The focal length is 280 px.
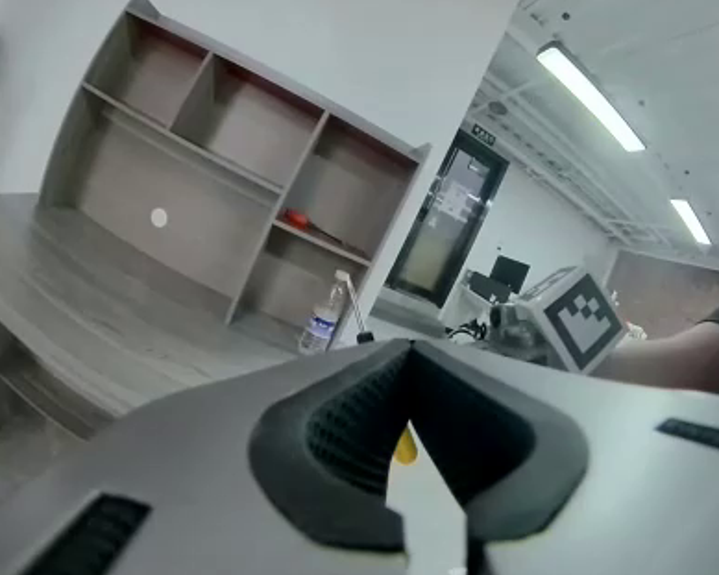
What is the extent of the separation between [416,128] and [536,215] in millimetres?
3905

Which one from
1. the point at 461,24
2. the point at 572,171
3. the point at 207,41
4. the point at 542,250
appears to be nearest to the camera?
the point at 207,41

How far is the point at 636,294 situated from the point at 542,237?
7.323ft

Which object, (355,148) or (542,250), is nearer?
(355,148)

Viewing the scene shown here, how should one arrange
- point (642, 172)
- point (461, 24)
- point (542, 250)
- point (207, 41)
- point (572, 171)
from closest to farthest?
1. point (207, 41)
2. point (461, 24)
3. point (642, 172)
4. point (572, 171)
5. point (542, 250)

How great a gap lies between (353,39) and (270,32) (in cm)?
22.5

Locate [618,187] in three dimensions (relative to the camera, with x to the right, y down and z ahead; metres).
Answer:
(3.399, -1.120, 2.572)

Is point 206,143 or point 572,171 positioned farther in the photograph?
point 572,171

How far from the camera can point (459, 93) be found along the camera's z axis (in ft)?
2.06

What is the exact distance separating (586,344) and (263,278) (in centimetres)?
70.4

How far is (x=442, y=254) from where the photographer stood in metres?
3.71

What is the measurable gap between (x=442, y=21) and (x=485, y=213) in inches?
131.72

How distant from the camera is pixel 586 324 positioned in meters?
0.15

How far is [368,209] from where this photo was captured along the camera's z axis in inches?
27.54

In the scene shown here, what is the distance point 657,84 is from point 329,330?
8.442ft

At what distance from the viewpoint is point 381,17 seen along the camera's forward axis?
52.9 centimetres

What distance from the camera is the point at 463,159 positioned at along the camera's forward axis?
3240 mm

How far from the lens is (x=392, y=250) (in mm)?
750

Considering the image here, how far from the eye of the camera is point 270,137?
62.3cm

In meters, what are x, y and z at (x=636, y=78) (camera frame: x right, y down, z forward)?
(1.973, -1.371, 1.010)

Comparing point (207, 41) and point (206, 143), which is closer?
point (207, 41)

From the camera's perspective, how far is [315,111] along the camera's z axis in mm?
561

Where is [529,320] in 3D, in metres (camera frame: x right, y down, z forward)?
(0.114, 0.028, 0.174)
